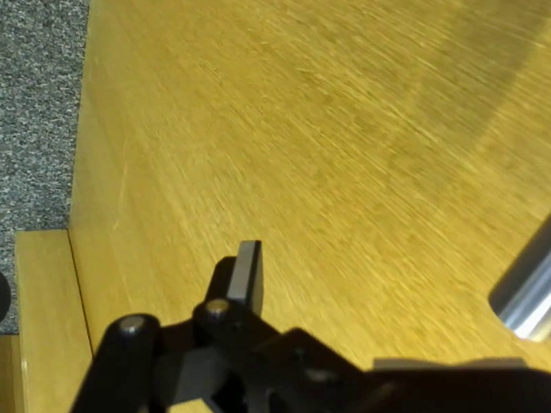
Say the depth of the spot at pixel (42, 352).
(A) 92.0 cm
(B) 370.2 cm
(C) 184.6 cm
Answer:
A
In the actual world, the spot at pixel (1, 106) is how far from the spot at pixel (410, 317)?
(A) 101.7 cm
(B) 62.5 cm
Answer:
A
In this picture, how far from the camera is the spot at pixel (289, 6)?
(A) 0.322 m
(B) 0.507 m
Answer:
A
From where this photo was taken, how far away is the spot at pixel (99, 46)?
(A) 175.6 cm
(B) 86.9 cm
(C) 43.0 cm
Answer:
B
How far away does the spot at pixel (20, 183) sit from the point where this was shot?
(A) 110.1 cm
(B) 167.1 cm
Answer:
A
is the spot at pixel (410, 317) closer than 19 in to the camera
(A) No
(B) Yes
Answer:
B
